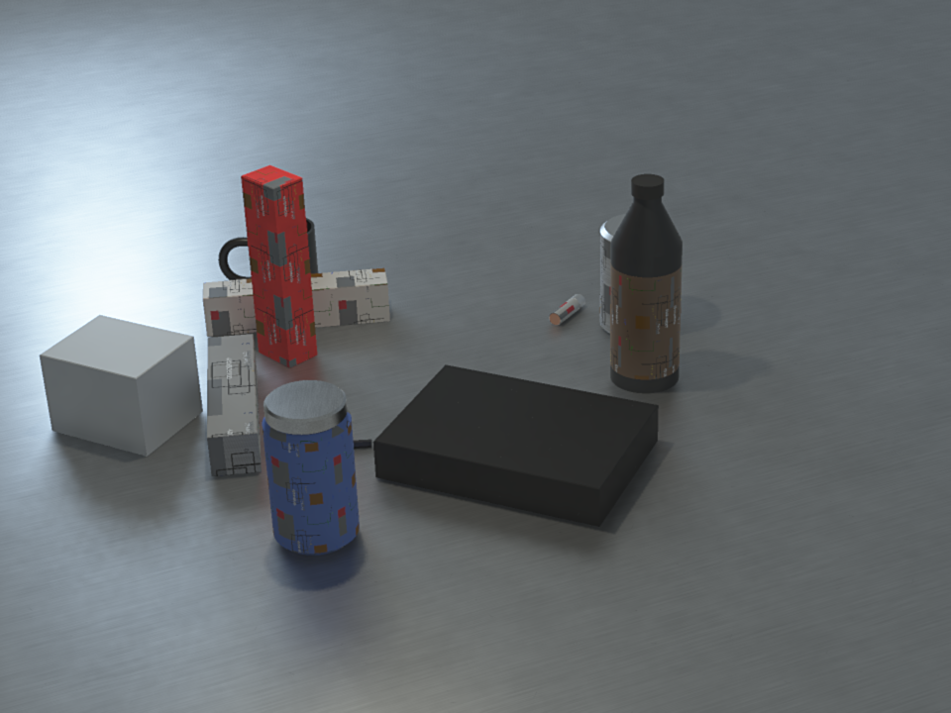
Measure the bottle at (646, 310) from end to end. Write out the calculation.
True size ≈ 21.0 cm
Edges: (646, 174), (646, 392)
Size in pixels = 392 - 174 = 218 px
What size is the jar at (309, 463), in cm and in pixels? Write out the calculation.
True size ≈ 14.3 cm
Edges: (303, 380), (317, 554)
Size in pixels = √((317 - 303)² + (554 - 380)²) = 175 px
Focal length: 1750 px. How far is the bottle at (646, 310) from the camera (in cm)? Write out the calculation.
Depth = focal length · true size / size in pixels = 1750 · 21.0 / 218 = 168.6 cm
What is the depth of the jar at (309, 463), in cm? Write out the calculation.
Depth = focal length · true size / size in pixels = 1750 · 14.3 / 175 = 143.0 cm
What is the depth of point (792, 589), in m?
1.381
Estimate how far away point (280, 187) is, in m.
1.640
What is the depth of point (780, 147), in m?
2.192
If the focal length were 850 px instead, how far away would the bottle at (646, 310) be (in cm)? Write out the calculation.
Depth = focal length · true size / size in pixels = 850 · 21.0 / 218 = 81.9 cm
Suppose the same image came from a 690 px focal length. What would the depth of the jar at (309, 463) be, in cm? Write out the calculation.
Depth = focal length · true size / size in pixels = 690 · 14.3 / 175 = 56.4 cm
